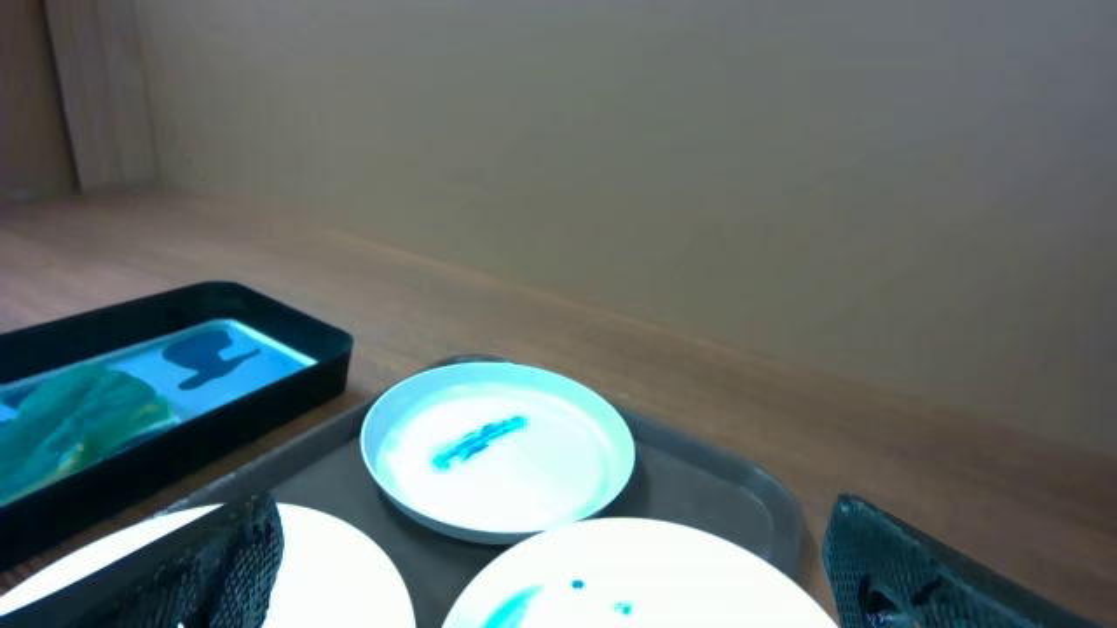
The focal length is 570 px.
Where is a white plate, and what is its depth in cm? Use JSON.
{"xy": [513, 487], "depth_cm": 36.6}
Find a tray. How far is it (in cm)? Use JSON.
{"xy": [700, 487], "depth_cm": 39.5}
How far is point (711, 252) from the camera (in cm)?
59.6
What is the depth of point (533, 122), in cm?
63.0
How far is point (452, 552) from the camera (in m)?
0.317
